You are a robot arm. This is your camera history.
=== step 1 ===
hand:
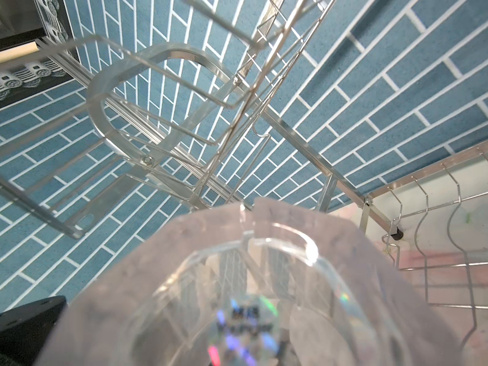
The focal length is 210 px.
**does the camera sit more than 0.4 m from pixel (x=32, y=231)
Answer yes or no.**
yes

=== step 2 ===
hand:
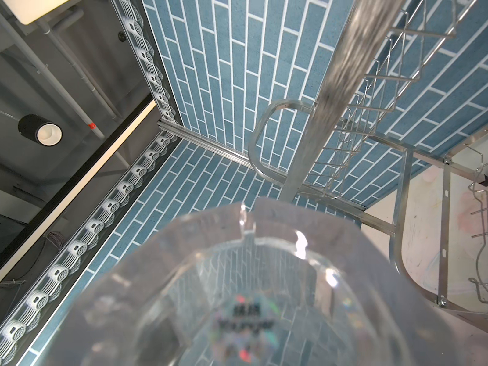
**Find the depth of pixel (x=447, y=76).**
approx. 0.370 m

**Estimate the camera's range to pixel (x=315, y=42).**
approx. 0.441 m

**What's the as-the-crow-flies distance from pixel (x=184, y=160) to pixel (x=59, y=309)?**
approx. 0.590 m

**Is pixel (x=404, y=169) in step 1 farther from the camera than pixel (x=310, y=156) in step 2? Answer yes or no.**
yes

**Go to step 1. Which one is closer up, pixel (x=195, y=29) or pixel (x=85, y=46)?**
pixel (x=195, y=29)

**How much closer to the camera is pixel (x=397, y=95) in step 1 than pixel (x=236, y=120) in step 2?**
0.434 m

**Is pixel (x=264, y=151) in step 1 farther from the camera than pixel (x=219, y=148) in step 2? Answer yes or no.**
no

